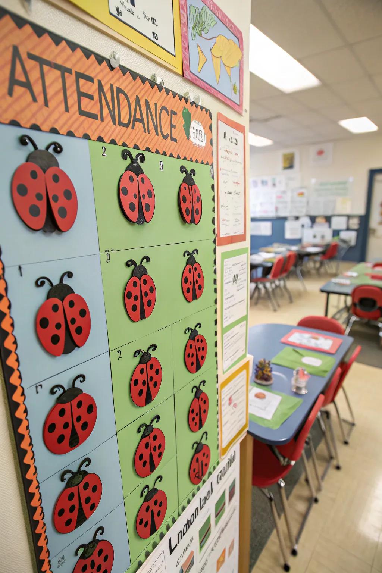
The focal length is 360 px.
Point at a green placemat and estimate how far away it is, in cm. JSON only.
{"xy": [297, 361], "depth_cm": 191.9}
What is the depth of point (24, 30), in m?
0.531
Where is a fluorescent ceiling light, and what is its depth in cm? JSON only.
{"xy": [277, 65], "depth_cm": 314.3}
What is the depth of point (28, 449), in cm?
57.9
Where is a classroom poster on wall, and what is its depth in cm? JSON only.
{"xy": [230, 182], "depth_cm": 95.9}
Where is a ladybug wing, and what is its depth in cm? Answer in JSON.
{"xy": [30, 195], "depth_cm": 55.0}
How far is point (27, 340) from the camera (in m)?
0.567
